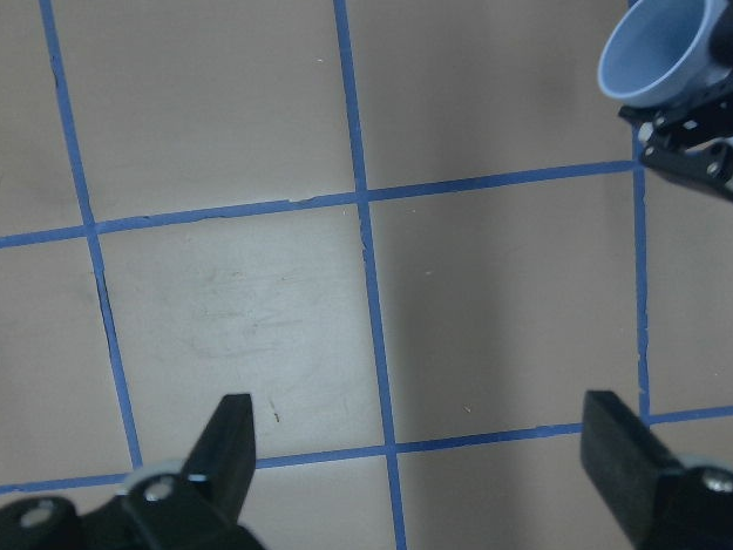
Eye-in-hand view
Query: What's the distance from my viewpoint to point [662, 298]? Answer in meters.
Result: About 0.483 meters
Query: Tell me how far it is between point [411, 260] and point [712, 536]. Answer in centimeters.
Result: About 39.5 centimeters
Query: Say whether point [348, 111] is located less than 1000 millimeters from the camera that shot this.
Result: Yes
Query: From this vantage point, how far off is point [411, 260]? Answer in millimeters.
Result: About 480 millimeters
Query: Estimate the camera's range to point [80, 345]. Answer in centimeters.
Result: About 49.0 centimeters
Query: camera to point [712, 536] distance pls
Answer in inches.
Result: About 3.5 inches
